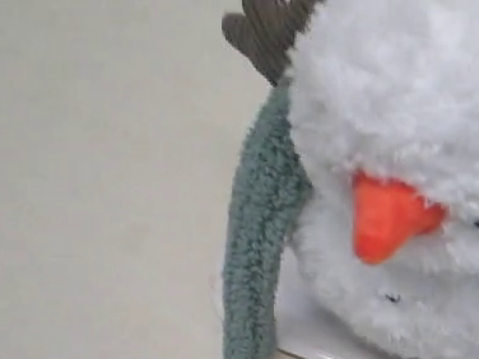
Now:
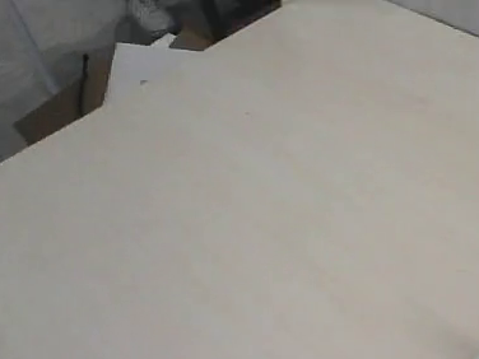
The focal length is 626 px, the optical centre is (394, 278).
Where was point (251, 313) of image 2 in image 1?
[37, 193]
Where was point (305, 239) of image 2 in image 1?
[74, 97]
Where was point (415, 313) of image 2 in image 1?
[206, 139]
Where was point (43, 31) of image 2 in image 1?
out of view
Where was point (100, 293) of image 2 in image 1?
out of view
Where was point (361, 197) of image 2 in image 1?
[123, 31]
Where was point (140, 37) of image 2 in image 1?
out of view
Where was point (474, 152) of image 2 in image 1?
out of view
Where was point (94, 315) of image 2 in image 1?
out of view
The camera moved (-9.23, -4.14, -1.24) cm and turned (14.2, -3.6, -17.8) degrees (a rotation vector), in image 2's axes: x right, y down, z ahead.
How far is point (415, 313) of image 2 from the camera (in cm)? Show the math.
Match in image 1: (206, 139)
Lens distortion: small
With the camera's turn undone = (206, 139) rotated by (-14.2, 3.6, 17.8) degrees = (279, 253)
Shift in x = 279 − 415 = -136 px
Pixels from centre = 279 − 394 = -115 px
Depth = (focal length × move right − pixels from centre × move ahead) / shift = (626 × (-9.23) − (-115) × (-1.24)) / (-136) = (-5777.98 − 142.6) / (-136) = -5920.58 / (-136) = 43.5 cm
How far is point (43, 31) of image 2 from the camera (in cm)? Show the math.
Match in image 1: out of view, so can't triangulate
Depth by eye ≈ 185.9 cm
